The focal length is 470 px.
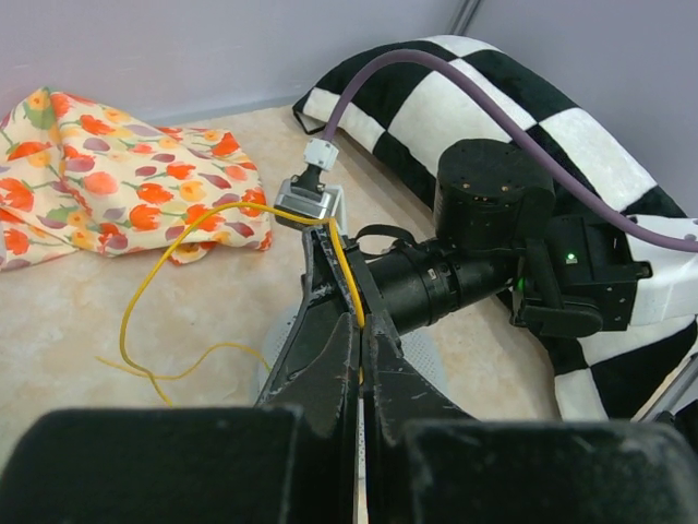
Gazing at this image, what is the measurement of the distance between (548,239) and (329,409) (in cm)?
28.6

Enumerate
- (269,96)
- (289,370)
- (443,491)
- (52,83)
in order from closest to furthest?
(443,491)
(289,370)
(52,83)
(269,96)

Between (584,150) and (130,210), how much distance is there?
1.833ft

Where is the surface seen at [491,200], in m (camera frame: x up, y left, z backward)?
(0.035, -0.081, -0.265)

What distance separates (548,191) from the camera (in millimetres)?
267

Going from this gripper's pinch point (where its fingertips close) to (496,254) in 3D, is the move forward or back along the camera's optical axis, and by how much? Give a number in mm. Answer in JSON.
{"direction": "forward", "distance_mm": 156}

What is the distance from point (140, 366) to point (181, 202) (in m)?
0.184

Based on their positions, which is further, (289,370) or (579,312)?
(579,312)

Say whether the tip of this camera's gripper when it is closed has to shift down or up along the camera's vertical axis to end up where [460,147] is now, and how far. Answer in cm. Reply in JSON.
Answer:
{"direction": "up", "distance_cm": 9.0}

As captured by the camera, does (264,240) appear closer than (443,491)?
No

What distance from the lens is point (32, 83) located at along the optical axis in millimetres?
569

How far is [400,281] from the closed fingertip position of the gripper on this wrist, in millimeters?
163

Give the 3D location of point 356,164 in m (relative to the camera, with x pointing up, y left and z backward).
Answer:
(0.158, -0.012, -0.763)

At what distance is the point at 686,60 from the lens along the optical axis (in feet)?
2.216

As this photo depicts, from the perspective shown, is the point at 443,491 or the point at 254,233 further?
the point at 254,233

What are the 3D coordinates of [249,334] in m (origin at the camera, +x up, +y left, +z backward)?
(-0.083, 0.114, -0.544)

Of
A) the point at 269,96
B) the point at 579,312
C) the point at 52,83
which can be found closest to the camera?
the point at 579,312

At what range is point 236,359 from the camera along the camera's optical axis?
1.715 ft

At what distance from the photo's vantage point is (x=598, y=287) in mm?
296

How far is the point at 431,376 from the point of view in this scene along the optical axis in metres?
0.506

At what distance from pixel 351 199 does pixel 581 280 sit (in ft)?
1.492

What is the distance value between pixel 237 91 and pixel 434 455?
0.803 meters

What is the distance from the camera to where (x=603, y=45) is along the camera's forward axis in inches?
29.77

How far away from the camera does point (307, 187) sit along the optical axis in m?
0.337

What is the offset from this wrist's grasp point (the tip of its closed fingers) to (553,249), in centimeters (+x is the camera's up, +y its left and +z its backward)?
(2.8, -13.5, -16.7)

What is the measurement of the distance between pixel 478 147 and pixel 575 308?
12.1cm

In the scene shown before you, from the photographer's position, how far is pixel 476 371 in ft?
1.982
